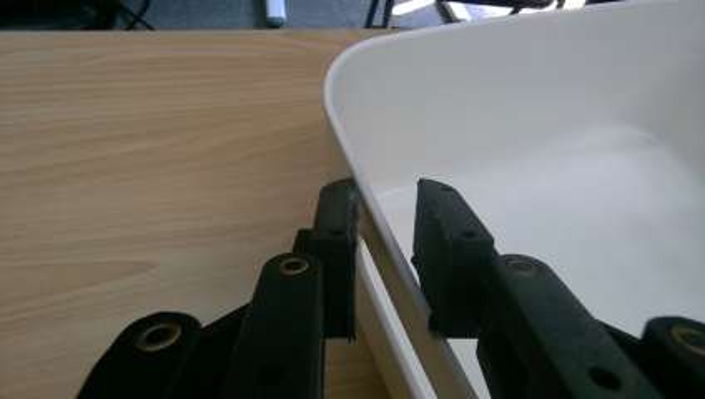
> If I'm looking through this camera, how far away is point (188, 160) (cm)? Digits only.
21.1
> Measure the straight-line distance from point (512, 172) to point (549, 112). I need it in cm. Digits only.
4.2
> What's the range from the camera to point (280, 123) (cm)? Digits only.
23.6
